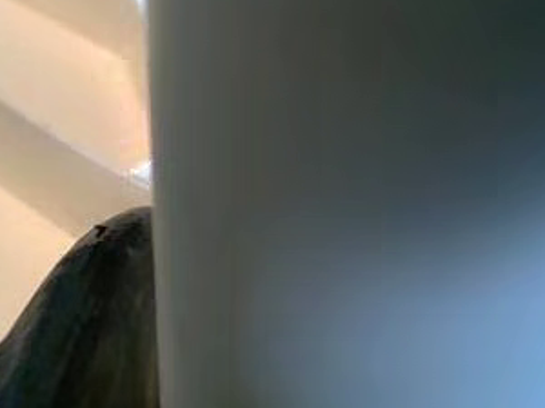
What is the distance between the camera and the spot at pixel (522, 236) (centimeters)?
4.9 centimeters from the camera.
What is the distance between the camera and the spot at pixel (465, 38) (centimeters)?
4.4 centimeters from the camera.
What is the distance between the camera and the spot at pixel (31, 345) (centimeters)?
6.5 centimeters from the camera.
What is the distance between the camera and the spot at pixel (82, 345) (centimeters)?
6.5 centimeters from the camera.
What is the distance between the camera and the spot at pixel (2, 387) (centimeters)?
6.3 centimeters from the camera.
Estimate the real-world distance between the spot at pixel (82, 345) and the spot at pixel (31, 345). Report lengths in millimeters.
Somewhere around 5 millimeters.
